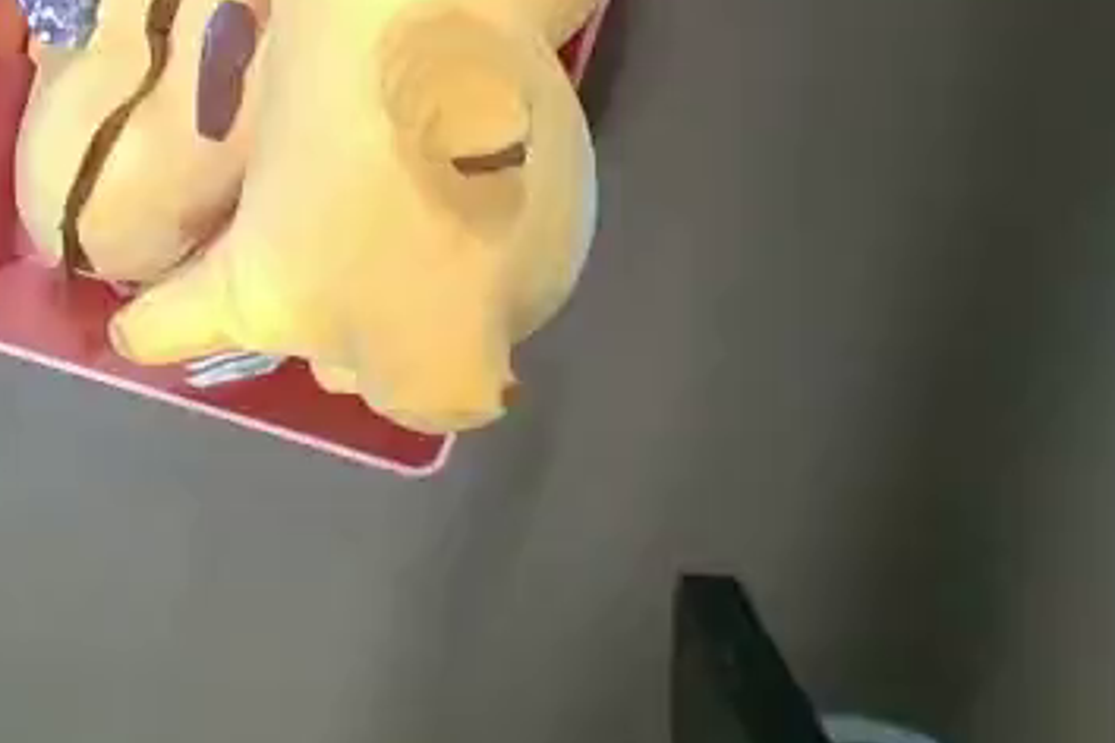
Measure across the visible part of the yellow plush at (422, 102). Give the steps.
Physical span ≈ 12.5 cm
Endpoints: (269, 35), (592, 176)
Apparent span = √((592 − 269)² + (176 − 35)²) = 352 px
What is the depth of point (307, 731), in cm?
65.6
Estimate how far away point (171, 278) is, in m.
0.44
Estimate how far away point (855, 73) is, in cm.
59.4
